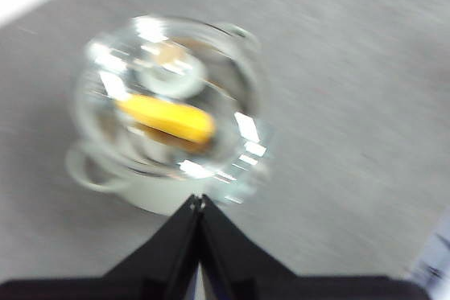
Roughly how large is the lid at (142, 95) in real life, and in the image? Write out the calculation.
Physical span ~ 23.2 cm
Edge pixels: (75, 92), (259, 101)
Span in pixels = sqrt((259 - 75)**2 + (101 - 92)**2) = 184 px
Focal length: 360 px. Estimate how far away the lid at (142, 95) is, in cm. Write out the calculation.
Depth = focal length * physical span / span in pixels = 360 * 23.2 / 184 = 45.4 cm
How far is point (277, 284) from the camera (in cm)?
5.6
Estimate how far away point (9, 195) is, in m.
0.534
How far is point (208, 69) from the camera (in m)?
0.544
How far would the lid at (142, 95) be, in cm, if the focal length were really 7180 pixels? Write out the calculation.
Depth = focal length * physical span / span in pixels = 7180 * 23.2 / 184 = 905.3 cm
